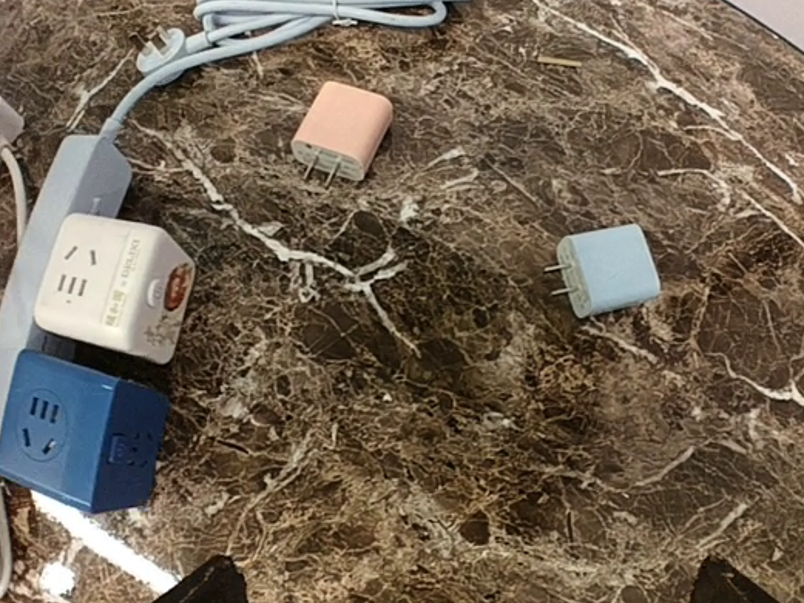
Suppose the picture is reflected across a vertical line. Would the plug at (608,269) then sit to the left or right of the white power strip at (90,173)?
Answer:
left
Going straight to the white power strip from the plug, does the wrist move toward the image's right or left side?
Answer:
left
